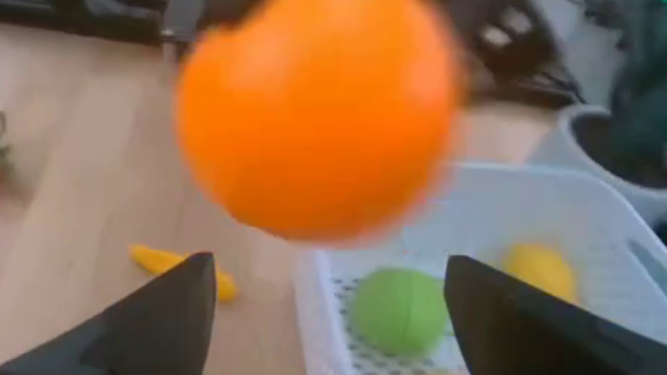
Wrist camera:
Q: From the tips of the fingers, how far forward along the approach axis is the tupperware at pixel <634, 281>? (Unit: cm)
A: 13.8
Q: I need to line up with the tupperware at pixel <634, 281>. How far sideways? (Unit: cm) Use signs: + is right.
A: 18.8
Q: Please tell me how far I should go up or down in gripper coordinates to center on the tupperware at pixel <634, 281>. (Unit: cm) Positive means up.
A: -8.0
